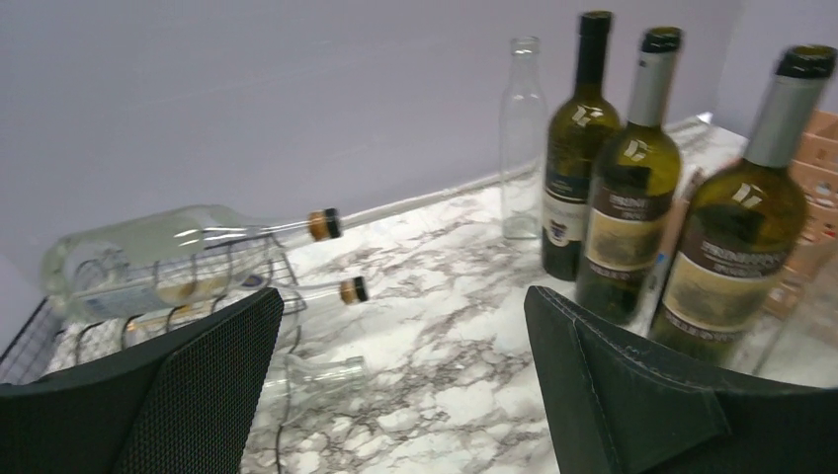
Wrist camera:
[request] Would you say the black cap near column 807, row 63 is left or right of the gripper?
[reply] Right
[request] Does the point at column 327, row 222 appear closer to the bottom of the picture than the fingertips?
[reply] No
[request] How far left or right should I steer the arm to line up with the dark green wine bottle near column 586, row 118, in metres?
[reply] Right by 0.168 metres
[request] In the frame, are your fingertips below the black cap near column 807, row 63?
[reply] Yes
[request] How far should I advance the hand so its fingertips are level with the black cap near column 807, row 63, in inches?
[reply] ~5.9 inches
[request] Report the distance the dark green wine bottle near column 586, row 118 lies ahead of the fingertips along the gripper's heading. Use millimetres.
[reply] ~274 millimetres
